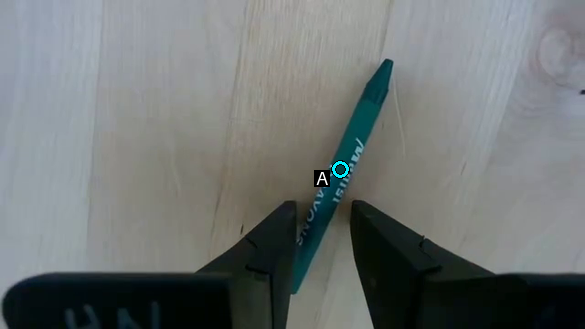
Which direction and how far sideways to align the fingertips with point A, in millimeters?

It comes to 5 mm to the right.

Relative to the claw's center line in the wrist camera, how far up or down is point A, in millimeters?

Shift 20 mm up to line up.

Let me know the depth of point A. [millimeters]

It's 102 mm away.

